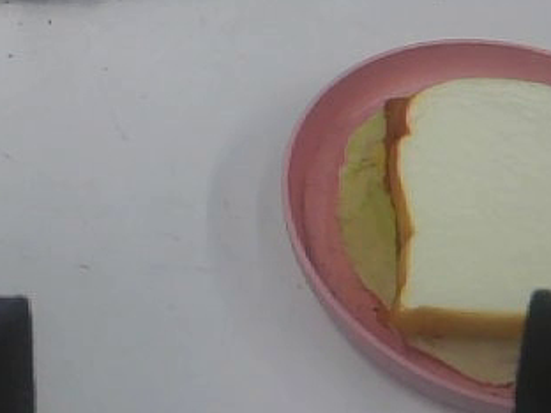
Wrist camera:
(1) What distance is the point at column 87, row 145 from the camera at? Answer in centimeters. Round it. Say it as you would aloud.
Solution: Forty-six centimetres.
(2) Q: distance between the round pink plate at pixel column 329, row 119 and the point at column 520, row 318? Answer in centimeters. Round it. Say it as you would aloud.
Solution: Fourteen centimetres.
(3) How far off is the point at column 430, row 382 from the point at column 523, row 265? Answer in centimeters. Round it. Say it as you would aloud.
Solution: Six centimetres.
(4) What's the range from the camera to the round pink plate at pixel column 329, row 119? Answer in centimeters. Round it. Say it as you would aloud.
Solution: Forty-five centimetres.
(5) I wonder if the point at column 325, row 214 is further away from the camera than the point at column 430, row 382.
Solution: Yep.
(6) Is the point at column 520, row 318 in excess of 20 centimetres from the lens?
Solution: Yep.
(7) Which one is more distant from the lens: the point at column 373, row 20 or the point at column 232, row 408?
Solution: The point at column 373, row 20.
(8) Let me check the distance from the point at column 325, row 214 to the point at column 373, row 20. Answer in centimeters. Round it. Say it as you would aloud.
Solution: Sixteen centimetres.
